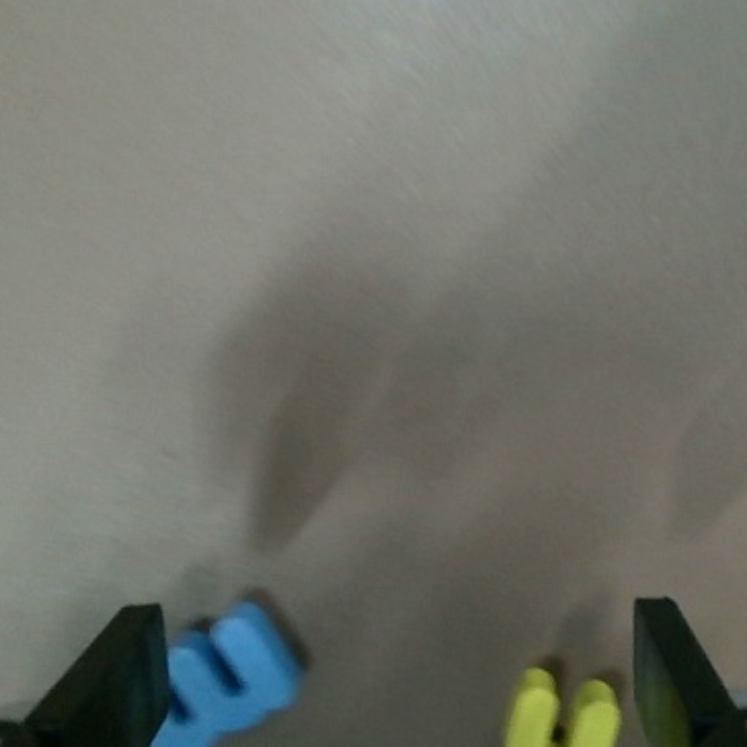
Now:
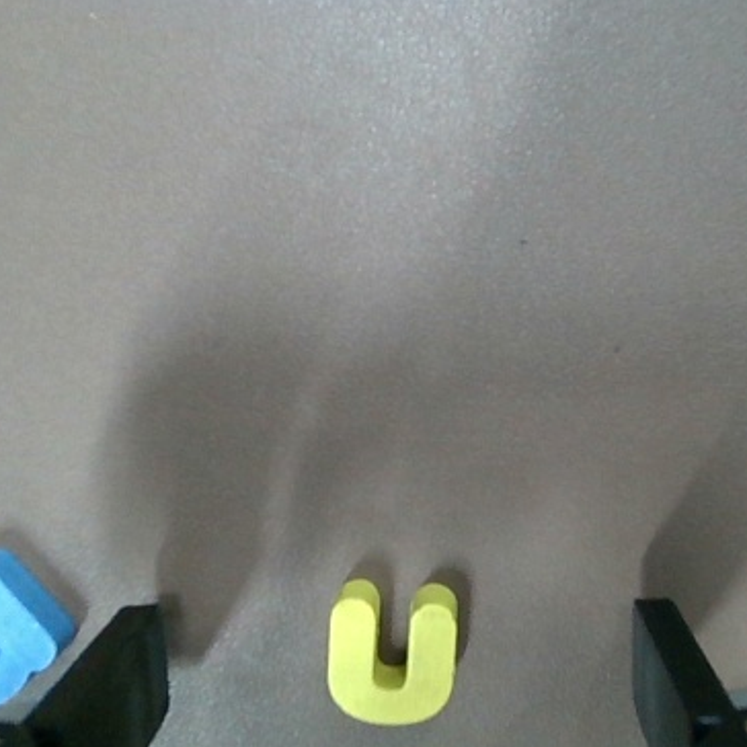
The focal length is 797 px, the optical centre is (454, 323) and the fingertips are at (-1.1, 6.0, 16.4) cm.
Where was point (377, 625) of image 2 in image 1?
[556, 712]
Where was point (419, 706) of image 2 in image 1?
out of view
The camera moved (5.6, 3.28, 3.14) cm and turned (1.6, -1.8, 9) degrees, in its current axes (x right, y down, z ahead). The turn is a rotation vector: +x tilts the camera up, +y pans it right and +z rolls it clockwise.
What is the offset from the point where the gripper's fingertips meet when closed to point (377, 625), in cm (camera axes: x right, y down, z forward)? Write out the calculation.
In image 1: (556, 712)
Lens distortion: small
Corrected for the turn = (556, 712) rotated by (-1.6, 1.8, -9) degrees = (646, 719)
Parallax in x = 646 - 377 = 269 px
Pixels from centre = 646 - 454 = 192 px
Depth = (focal length * move right - pixels from centre * move ahead) / parallax = (797 * 5.6 - 192 * 3.14) / 269 = (4463.2 - 602.88) / 269 = 3860.32 / 269 = 14.4 cm
Right of the camera = (x - centre x) * depth / focal length = (377 - 454) * 14.4 / 797 = -1.4 cm
Down from the camera = (y - centre y) * depth / focal length = (625 - 323) * 14.4 / 797 = 5.5 cm
Offset = (right, down, depth) - fingertips = (-1.4, 5.5, 14.4) - (-1.1, 6.0, 16.4) = (-0.3, -0.5, -2.0) cm
If I closed now, would that point be between the fingertips? yes
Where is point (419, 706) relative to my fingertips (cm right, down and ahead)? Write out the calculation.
In image 1: out of view, so can't triangulate
Estimated depth ~ 14.4 cm
Right of the camera = (x - centre x) * depth / focal length = (419 - 454) * 14.4 / 797 = -0.6 cm
Down from the camera = (y - centre y) * depth / focal length = (706 - 323) * 14.4 / 797 = 6.9 cm
Offset = (right, down, depth) - fingertips = (-0.6, 6.9, 14.4) - (-1.1, 6.0, 16.4) = (0.5, 0.9, -2.0) cm
If I closed now, would that point be between the fingertips? yes
